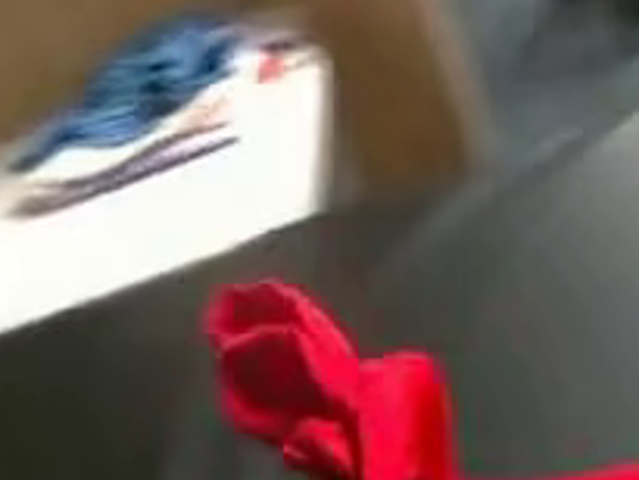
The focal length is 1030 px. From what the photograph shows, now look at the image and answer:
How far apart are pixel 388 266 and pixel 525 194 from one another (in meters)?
0.09

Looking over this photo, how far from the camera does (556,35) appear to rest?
11.278ft

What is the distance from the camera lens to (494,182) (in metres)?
0.59

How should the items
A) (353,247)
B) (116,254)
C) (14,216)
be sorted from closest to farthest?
1. (353,247)
2. (116,254)
3. (14,216)

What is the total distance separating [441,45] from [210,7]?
47.8 cm

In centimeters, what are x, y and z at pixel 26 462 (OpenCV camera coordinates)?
(-14.7, 11.2, 51.2)

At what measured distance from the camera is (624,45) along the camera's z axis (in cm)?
309.5

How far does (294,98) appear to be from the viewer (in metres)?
0.95

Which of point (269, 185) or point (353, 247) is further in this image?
point (269, 185)

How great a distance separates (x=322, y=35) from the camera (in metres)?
1.22

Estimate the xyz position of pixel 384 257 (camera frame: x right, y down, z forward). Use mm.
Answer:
(36, 9, 558)

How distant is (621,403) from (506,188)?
0.705 feet

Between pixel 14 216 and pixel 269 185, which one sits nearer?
pixel 269 185

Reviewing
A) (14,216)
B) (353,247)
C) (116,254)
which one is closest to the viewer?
(353,247)

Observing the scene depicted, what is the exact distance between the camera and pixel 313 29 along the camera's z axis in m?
1.23

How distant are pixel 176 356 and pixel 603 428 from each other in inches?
10.21

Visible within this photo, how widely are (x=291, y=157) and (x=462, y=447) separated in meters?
0.46

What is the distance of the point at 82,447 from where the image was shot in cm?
50.4

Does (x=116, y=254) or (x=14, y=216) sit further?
(x=14, y=216)

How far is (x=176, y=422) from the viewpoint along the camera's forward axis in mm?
490

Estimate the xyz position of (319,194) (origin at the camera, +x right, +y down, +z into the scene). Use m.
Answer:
(0.000, -0.033, 0.765)

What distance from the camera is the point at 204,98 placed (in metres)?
0.88

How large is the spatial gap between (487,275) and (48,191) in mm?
528
